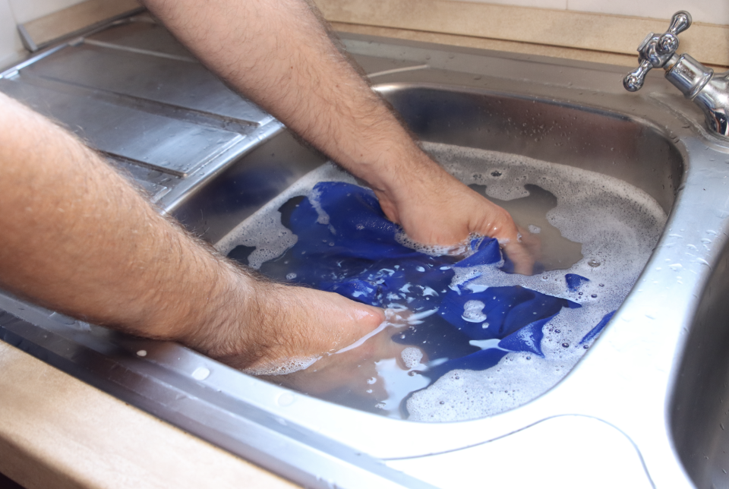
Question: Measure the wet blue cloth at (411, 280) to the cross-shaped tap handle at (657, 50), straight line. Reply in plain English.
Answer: A straight line from the wet blue cloth at (411, 280) to the cross-shaped tap handle at (657, 50) would be 244 millimetres long.

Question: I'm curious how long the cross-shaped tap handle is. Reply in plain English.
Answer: The longest side of the cross-shaped tap handle is approximately 69 millimetres.

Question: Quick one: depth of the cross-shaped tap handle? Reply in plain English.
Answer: From where the picture was taken, the cross-shaped tap handle is about 581 millimetres away.

